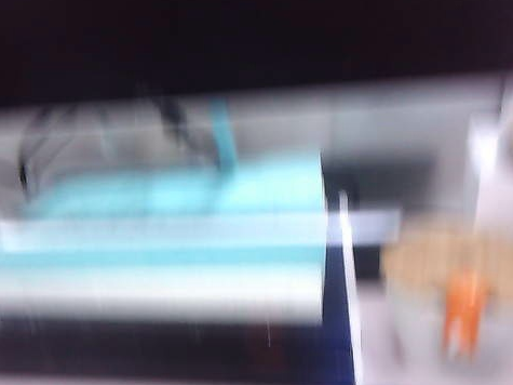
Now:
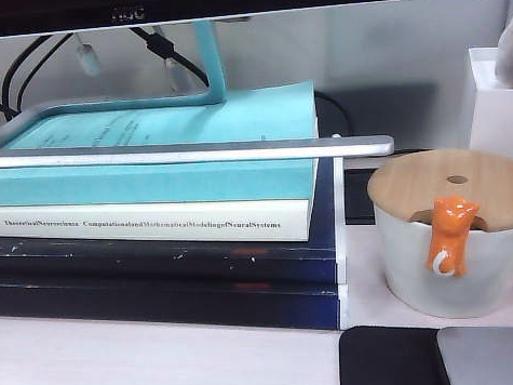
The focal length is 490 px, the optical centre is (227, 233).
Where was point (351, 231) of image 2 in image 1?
[363, 296]
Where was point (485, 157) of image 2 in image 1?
[490, 232]
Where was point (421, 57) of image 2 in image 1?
[422, 128]
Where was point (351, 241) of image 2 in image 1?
[363, 305]
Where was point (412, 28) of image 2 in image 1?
[412, 102]
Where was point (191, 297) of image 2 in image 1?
[208, 368]
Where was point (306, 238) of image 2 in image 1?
[320, 310]
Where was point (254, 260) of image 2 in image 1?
[270, 331]
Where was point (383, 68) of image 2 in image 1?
[386, 137]
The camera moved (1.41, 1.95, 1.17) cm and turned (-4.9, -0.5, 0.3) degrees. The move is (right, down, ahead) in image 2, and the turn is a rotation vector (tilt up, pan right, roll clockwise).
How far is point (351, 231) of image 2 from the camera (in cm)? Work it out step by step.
Same point in image 1: (363, 296)
Lens distortion: small
Corrected for the turn = (363, 296) rotated by (4.9, 0.5, -0.3) degrees = (367, 253)
Shift in y = 253 - 231 = 22 px
Pixels from centre = 253 - 233 = 20 px
Depth = (focal length × move down - pixels from centre × move ahead) / shift = (490 × 1.95 - 20 × 1.17) / 22 = (955.5 - 23.4) / 22 = 932.1 / 22 = 42.4 cm
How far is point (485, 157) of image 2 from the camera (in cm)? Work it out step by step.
Same point in image 1: (490, 232)
Lens distortion: small
Corrected for the turn = (490, 232) rotated by (4.9, 0.5, -0.3) degrees = (496, 188)
Shift in y = 188 - 157 = 31 px
Pixels from centre = 188 - 233 = -45 px
Depth = (focal length × move down - pixels from centre × move ahead) / shift = (490 × 1.95 - (-45) × 1.17) / 31 = (955.5 - (-52.65)) / 31 = 1008.15 / 31 = 32.5 cm
